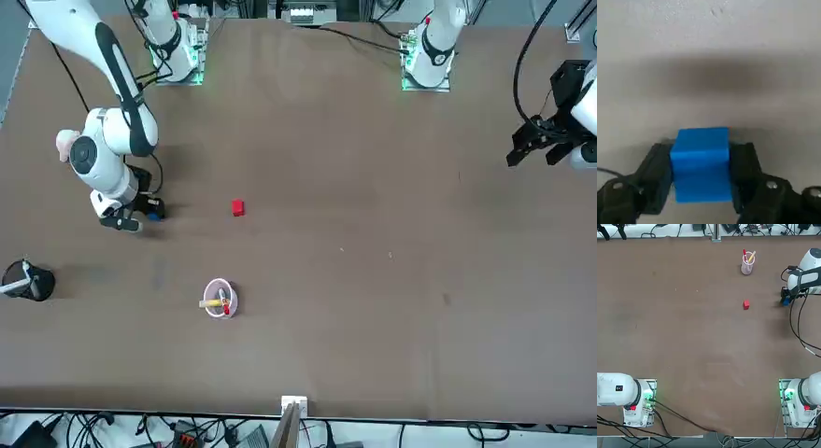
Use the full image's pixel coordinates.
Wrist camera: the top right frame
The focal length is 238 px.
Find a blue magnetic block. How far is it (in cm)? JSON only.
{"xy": [700, 164], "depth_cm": 13.2}
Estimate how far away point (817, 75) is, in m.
0.166
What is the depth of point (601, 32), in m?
0.161
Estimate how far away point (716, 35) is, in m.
0.161
